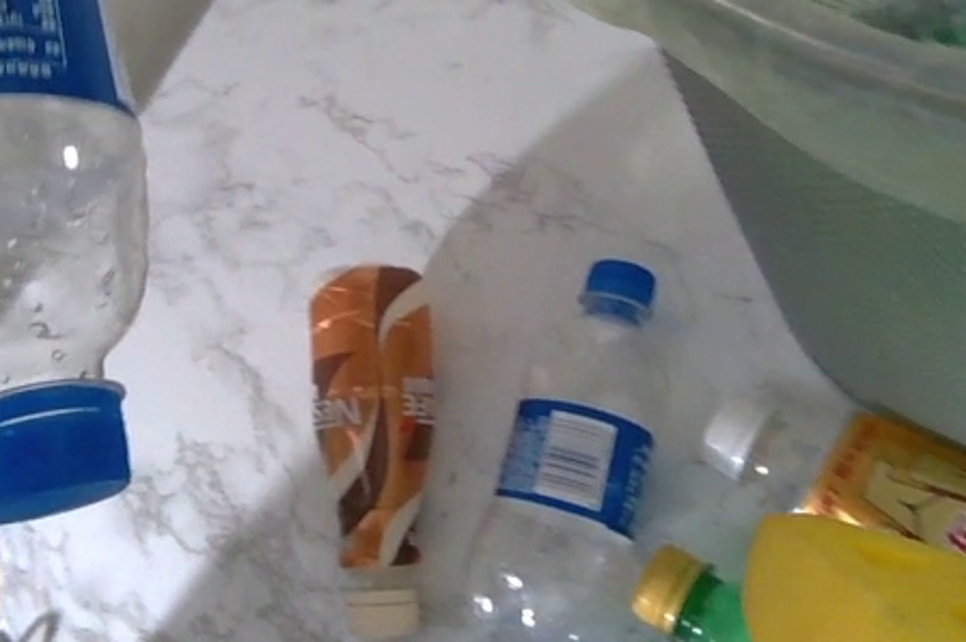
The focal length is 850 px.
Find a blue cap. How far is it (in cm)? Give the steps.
Pixel: (42, 451)
Edges: (31, 385), (52, 513)
Size in the image = √((52 − 31)² + (513 − 385)²) = 130 px
Physical size ≈ 2.3 cm
Depth = focal length × physical size ÷ size in the image = 850 × 2.3 ÷ 130 = 15.0 cm
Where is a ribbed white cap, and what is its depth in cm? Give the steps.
Pixel: (732, 434)
Edges: (715, 468), (751, 397)
Size in the image = √((751 − 715)² + (468 − 397)²) = 80 px
Physical size ≈ 3.0 cm
Depth = focal length × physical size ÷ size in the image = 850 × 3.0 ÷ 80 = 31.9 cm
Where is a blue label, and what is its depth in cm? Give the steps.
Pixel: (576, 457)
Edges: (510, 445), (643, 481)
Size in the image = √((643 − 510)² + (481 − 445)²) = 138 px
Physical size ≈ 5.2 cm
Depth = focal length × physical size ÷ size in the image = 850 × 5.2 ÷ 138 = 32.0 cm
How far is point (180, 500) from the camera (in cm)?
47.4
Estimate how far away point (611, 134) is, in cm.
44.4
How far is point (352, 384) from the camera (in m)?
0.383
